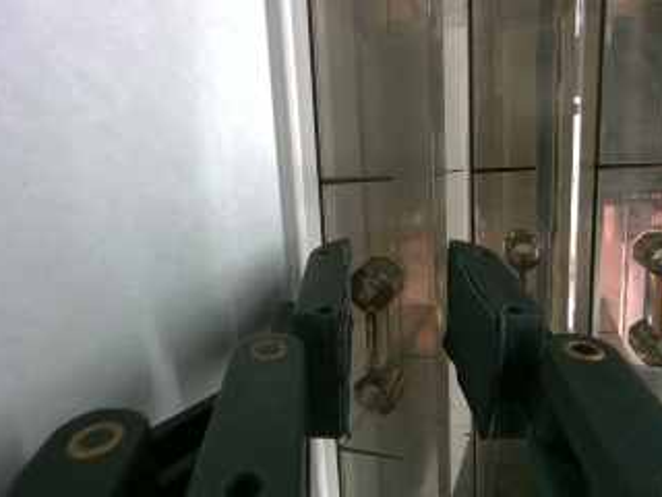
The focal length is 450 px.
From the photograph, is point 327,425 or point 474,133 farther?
point 474,133

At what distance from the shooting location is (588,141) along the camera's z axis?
0.120 m

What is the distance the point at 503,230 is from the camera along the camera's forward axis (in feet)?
0.436

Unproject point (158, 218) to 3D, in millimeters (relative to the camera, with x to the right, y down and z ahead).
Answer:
(-28, -5, 74)

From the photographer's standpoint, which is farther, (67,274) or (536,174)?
(536,174)

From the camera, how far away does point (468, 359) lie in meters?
0.082

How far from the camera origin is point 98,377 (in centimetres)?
6.5

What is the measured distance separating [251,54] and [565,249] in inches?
3.93

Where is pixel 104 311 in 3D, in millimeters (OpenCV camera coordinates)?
(-32, 9, 66)

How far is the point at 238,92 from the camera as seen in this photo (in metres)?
0.092

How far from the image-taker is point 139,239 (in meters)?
0.071

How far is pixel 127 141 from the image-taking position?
0.069 meters

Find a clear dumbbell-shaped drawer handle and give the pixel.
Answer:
(375, 282)

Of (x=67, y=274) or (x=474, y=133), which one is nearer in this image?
(x=67, y=274)

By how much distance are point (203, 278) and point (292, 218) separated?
0.022 metres

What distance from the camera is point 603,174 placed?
120 millimetres

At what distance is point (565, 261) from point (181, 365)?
4.24 inches

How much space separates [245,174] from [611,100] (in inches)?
3.92
